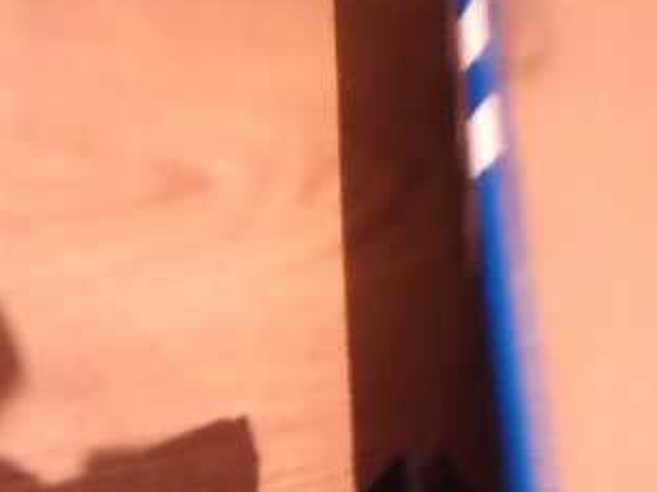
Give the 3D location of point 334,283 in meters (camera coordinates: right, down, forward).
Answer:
(0.002, 0.009, 0.227)

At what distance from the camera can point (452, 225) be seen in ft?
0.819

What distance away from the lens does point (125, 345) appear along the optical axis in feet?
0.651

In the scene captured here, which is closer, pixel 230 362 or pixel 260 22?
pixel 230 362

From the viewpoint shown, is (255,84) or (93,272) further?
(255,84)

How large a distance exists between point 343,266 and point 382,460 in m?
0.047

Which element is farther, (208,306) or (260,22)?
(260,22)

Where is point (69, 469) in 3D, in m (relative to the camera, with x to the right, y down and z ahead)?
(-0.049, 0.042, 0.185)

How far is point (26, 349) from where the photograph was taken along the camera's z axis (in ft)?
0.622

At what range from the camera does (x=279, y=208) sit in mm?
227

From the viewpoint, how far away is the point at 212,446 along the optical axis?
199 millimetres

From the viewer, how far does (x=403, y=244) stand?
9.44 inches

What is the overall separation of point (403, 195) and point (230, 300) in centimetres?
5.8

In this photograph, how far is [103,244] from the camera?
0.671 ft

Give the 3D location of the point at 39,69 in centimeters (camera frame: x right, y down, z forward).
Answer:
(-6.1, -3.7, 21.2)

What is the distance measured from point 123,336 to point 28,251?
2.5 centimetres

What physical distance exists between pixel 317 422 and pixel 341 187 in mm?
60

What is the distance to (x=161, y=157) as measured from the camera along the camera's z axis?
0.715 ft

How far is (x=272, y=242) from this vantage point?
223 millimetres

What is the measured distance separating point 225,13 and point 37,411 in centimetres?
10.8

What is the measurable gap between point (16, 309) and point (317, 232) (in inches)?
2.78
